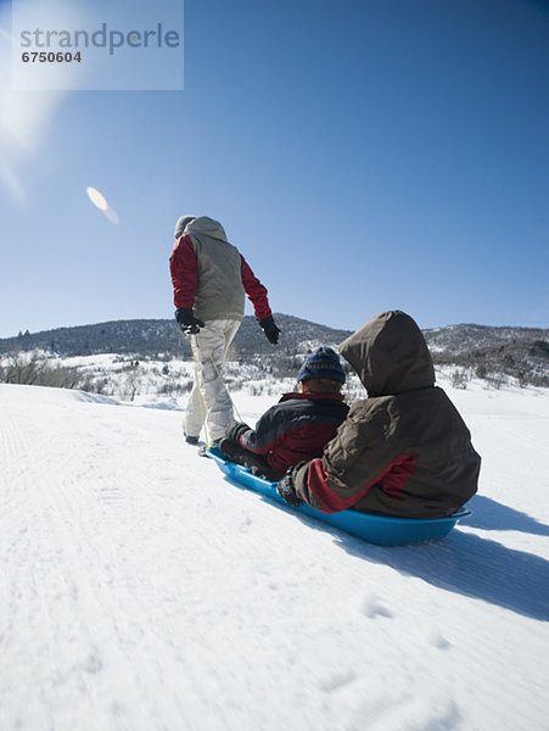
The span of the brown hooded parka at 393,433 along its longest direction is 0.7 m.
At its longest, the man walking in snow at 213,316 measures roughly 1.7 m.
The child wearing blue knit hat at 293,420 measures 0.3 m across.
